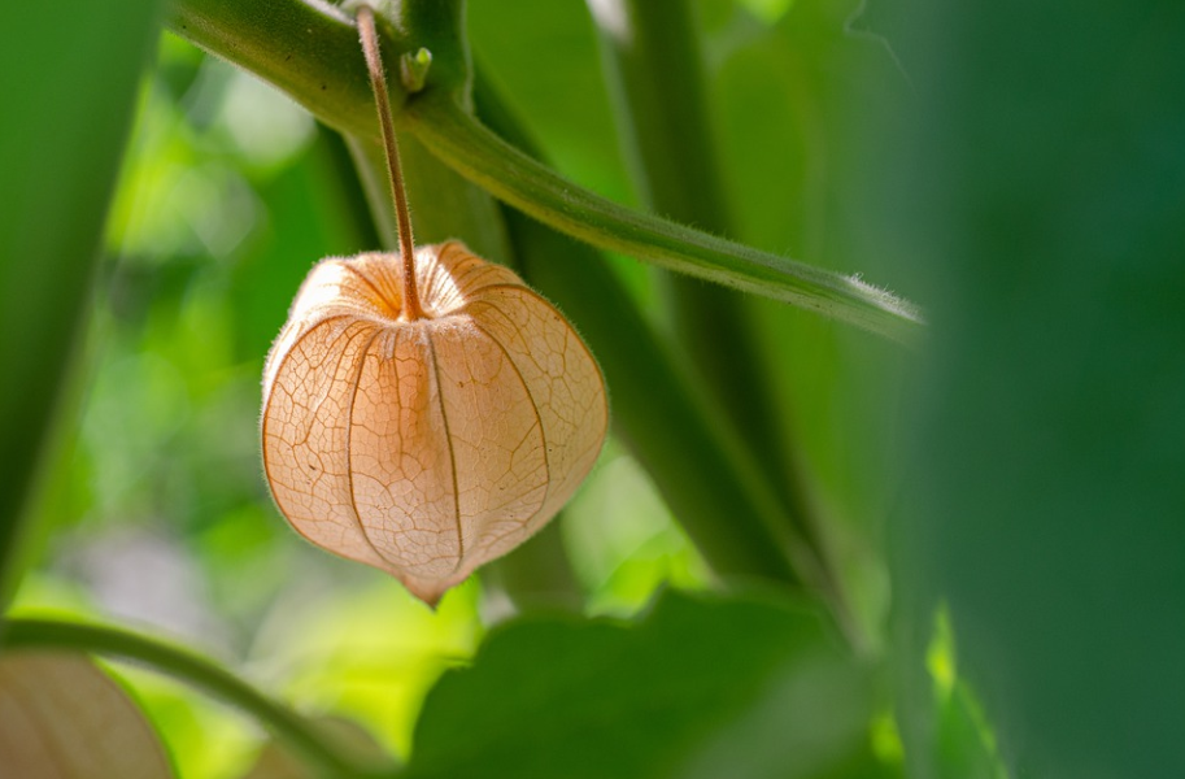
Okay, and how long is the thin curved stem at pixel (648, 227)? Tell me briefly.
Approximately 5.1 cm.
Jaw opening for the thin curved stem at pixel (648, 227)? Tell me briefly.
0.4 cm
Edge to edge, how wide is the papery lantern-shaped pod at pixel (426, 413)? Tell me briefly.
I'd estimate 3.4 cm.
